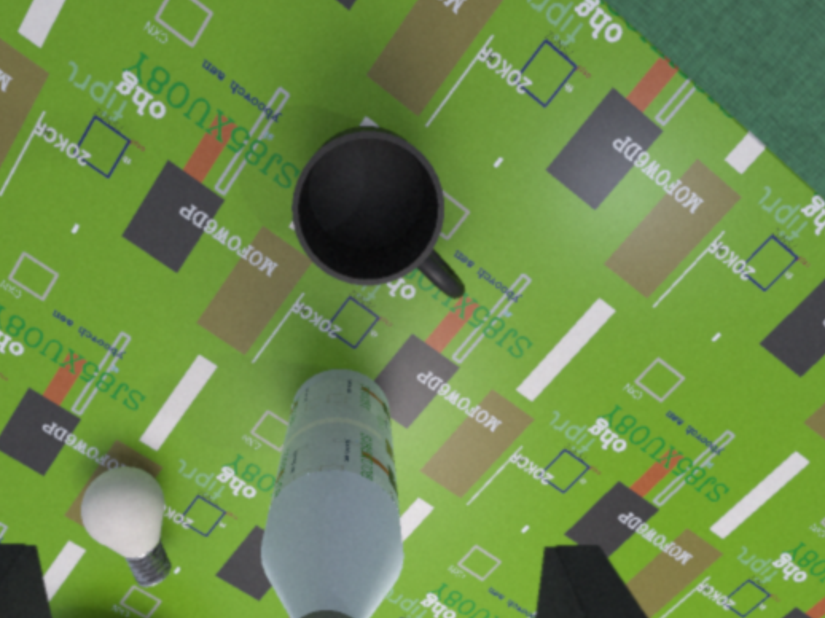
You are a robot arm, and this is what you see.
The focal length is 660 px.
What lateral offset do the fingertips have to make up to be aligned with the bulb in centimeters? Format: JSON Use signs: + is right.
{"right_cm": -13.2}
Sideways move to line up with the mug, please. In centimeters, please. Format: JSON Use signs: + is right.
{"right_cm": 2.0}
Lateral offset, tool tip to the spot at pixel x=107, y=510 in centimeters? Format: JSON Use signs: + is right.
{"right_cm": -14.5}
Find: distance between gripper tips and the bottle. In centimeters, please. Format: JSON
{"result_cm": 18.3}
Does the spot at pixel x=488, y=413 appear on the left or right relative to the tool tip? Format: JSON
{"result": "right"}
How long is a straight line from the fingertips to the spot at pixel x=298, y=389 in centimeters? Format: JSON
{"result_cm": 33.4}
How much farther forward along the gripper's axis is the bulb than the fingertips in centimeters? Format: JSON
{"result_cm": 26.4}
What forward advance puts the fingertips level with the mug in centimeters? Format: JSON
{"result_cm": 31.1}
